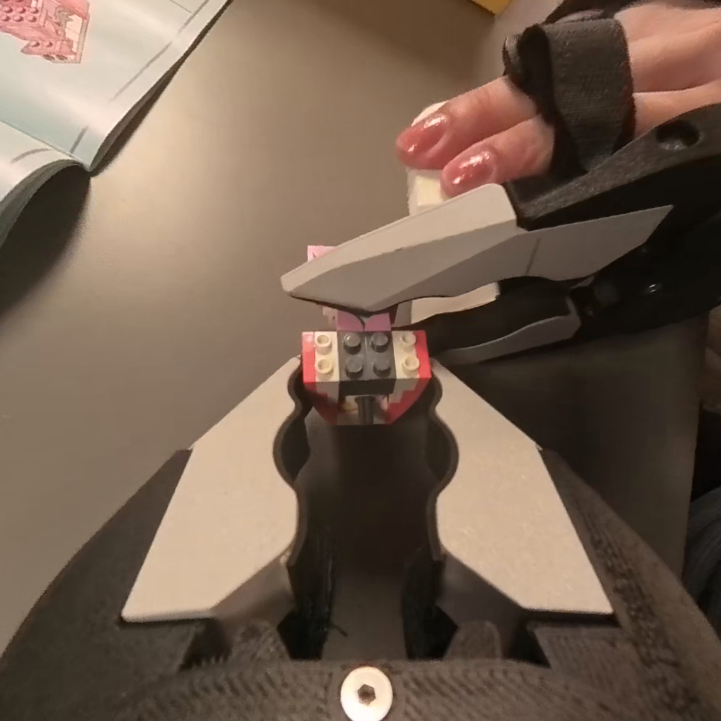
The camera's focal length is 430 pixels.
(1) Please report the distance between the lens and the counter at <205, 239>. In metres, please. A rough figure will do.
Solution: About 0.18 metres
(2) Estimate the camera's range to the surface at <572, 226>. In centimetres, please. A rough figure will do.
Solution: About 11 centimetres
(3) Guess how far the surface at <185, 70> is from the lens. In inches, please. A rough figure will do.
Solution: About 8 inches
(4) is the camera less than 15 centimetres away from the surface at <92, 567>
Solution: Yes
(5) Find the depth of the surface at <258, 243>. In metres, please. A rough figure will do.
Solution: About 0.19 metres
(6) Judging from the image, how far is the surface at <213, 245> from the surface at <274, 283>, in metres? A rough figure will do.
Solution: About 0.03 metres
